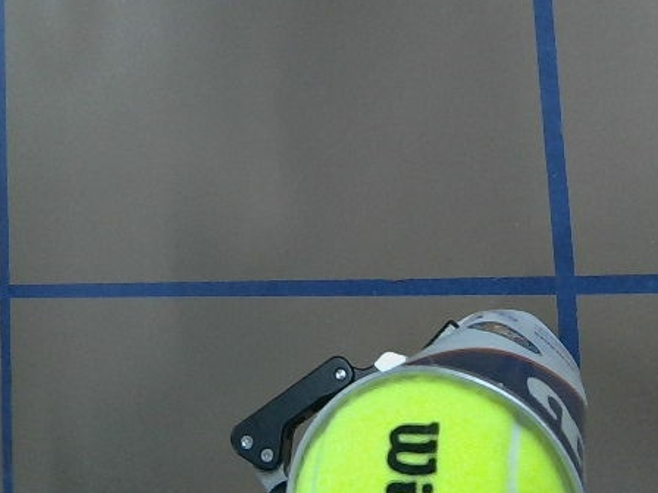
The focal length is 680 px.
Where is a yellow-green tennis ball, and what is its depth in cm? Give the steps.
Location: (420, 462)
Edge pixels: (294, 462), (564, 462)
Apparent size = 564 − 294 = 270 px
Physical size ≈ 5.0 cm
Depth = focal length × physical size ÷ apparent size = 680 × 5.0 ÷ 270 = 12.6 cm
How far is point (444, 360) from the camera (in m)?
0.14
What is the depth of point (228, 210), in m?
0.44
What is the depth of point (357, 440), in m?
0.13
